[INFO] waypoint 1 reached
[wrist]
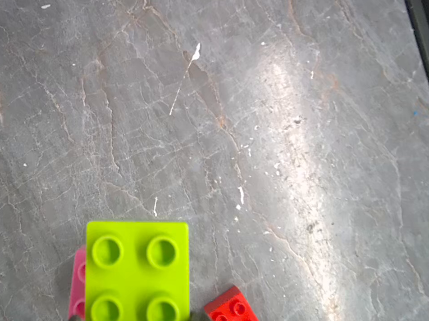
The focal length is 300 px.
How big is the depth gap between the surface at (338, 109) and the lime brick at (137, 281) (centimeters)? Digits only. 20.9
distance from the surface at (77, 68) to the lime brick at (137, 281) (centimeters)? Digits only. 22.9
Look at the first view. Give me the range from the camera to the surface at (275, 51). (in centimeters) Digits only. 29.1
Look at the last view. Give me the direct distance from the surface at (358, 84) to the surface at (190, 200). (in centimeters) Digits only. 17.4
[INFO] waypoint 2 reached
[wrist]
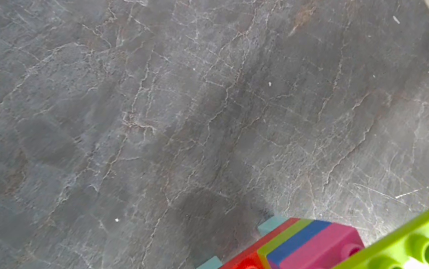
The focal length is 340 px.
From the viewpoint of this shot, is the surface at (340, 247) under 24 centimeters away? yes
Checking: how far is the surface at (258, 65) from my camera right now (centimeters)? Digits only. 26.2
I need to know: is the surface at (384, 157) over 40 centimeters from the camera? no
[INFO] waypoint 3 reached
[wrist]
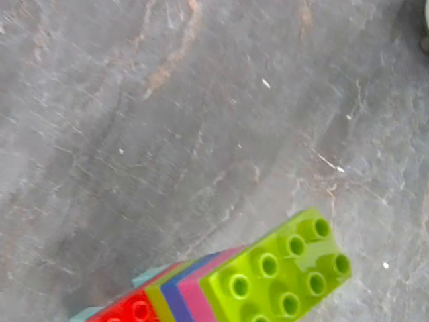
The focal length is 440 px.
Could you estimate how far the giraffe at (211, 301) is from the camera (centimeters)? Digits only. 18.1
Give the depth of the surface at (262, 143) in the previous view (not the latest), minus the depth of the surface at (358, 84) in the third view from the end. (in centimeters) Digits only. -4.9
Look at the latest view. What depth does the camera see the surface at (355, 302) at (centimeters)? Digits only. 37.3
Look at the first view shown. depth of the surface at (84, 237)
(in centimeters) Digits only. 24.4
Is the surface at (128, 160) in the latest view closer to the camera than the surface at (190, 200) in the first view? no
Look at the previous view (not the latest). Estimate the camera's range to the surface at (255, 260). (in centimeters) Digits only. 18.2
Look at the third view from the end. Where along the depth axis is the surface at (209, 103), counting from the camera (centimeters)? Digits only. 27.5
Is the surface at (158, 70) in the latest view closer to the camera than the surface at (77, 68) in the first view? no
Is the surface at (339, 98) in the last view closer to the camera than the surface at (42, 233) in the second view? no
